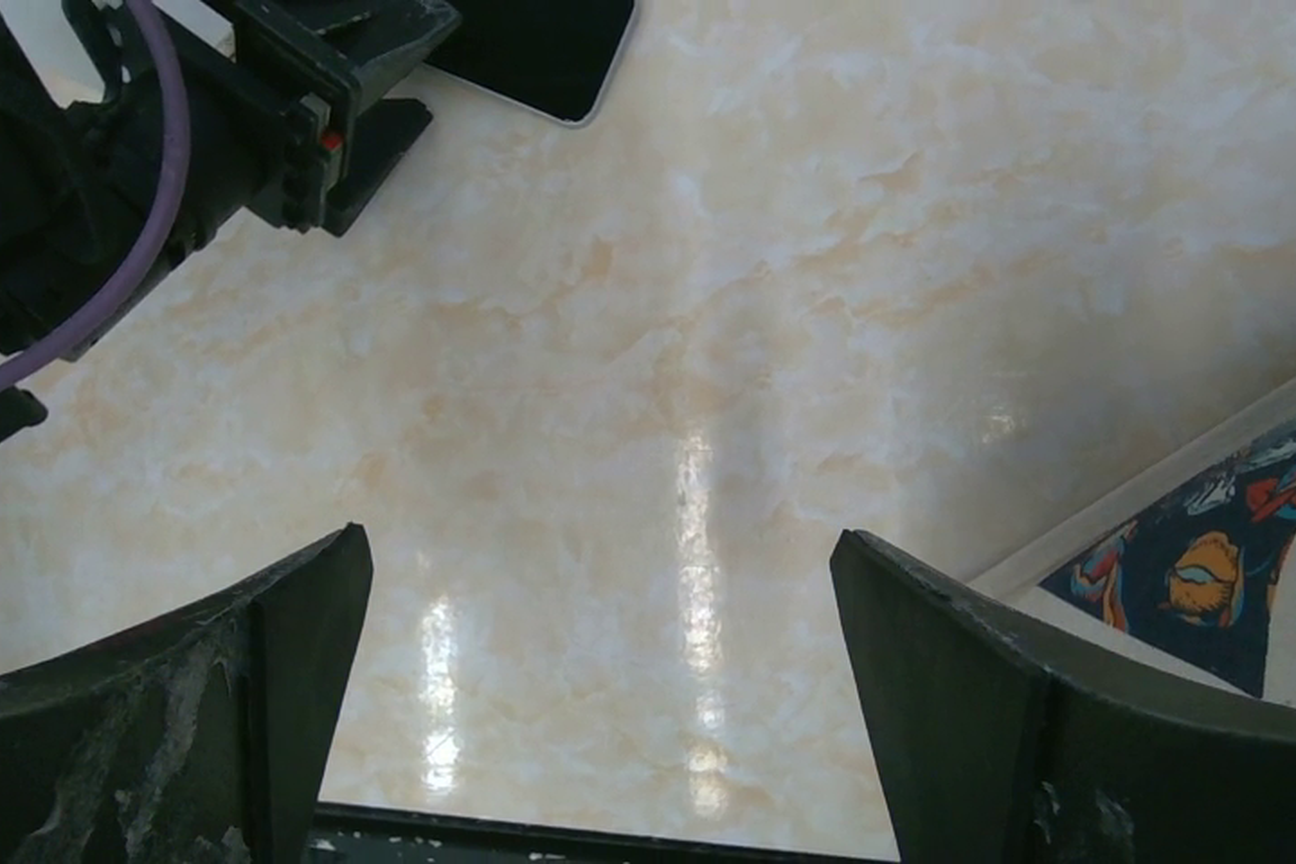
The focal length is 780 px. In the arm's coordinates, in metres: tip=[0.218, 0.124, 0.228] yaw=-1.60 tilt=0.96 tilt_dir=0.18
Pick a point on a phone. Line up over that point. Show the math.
Phone: at (533, 49)
Going straight down, the gripper lands at: (739, 508)
Offset right in the picture ≈ -0.096 m
Offset up in the picture ≈ 0.222 m
Picture right, in the arm's axes = (cos(yaw), sin(yaw)) = (cos(-1.60), sin(-1.60)) = (-0.029, -1.000)
Picture up, in the arm's axes = (-sin(yaw), cos(yaw)) = (1.000, -0.029)
Move = offset right × picture right + offset up × picture up = -0.096 × (-0.029, -1.000) + 0.222 × (1.000, -0.029) = (0.225, 0.090) m
Target = tip + move = (0.218, 0.124) + (0.225, 0.090) = (0.443, 0.214) m
Length of the move = √(0.225² + 0.090²) = 0.242 m
Already lined up (within 0.02 m)? 0.242 ≥ 0.02, so no
